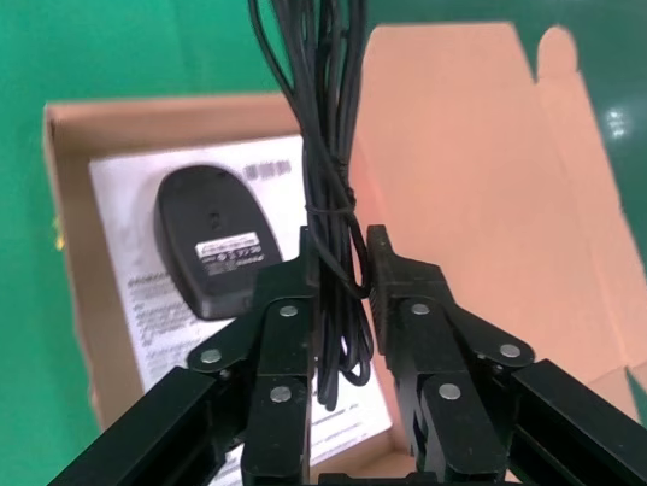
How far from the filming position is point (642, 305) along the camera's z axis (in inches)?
15.66

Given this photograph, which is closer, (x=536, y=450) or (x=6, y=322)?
(x=536, y=450)

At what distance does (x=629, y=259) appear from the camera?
15.68 inches

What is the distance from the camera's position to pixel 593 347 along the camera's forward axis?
0.373 m

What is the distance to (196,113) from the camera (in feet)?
1.053

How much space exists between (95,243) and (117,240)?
12mm

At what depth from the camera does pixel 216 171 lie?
335 mm

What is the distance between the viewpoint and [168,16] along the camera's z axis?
36.1 cm

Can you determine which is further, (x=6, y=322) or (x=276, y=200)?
(x=276, y=200)

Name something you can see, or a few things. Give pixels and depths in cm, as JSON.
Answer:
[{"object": "mouse", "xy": [213, 239], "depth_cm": 31.4}]

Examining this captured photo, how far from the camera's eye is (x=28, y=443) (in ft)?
0.851

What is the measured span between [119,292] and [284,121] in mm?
159

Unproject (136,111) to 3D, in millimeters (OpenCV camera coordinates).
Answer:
(-107, -75, 297)

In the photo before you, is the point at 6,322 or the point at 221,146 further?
the point at 221,146

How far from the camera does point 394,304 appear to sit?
0.119 meters

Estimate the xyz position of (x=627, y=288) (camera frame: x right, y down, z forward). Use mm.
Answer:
(226, 34, 394)

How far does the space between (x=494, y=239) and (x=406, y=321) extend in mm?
264

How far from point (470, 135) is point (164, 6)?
0.758 feet
